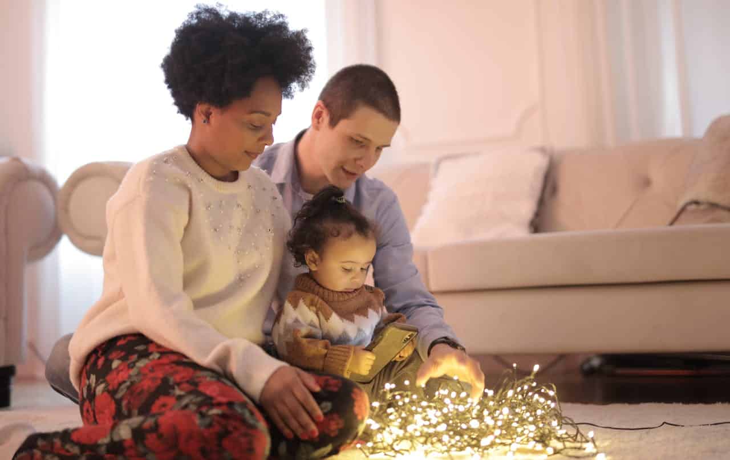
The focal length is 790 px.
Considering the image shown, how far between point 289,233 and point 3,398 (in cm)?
138

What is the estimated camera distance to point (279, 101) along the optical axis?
51.0 inches

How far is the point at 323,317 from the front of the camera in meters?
1.34

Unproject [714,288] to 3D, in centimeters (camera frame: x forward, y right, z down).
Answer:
(206, 91, 15)

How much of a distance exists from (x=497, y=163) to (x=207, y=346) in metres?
2.03

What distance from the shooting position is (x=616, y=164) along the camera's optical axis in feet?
9.32

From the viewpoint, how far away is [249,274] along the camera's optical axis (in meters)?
1.30

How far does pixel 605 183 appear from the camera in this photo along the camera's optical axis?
2811 mm

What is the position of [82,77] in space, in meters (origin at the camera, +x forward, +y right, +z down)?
(3.96, -1.41, -0.76)

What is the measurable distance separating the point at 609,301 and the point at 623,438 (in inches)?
30.7

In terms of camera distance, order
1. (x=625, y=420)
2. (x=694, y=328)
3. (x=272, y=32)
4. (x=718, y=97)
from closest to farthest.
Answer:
1. (x=272, y=32)
2. (x=625, y=420)
3. (x=694, y=328)
4. (x=718, y=97)

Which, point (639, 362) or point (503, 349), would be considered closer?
point (503, 349)

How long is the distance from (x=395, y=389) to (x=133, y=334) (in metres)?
0.49

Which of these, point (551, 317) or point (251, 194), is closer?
point (251, 194)

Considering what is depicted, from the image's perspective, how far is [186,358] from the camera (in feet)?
3.66

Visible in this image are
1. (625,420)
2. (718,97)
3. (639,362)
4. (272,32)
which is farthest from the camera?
(718,97)

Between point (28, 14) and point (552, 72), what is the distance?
2541 mm

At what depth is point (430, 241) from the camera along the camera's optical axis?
2775mm

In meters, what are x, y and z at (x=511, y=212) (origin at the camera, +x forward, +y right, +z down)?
(2.78, 0.51, -0.06)

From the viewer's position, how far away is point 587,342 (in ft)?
7.07

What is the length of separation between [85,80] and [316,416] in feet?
11.0

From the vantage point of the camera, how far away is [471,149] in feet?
12.3
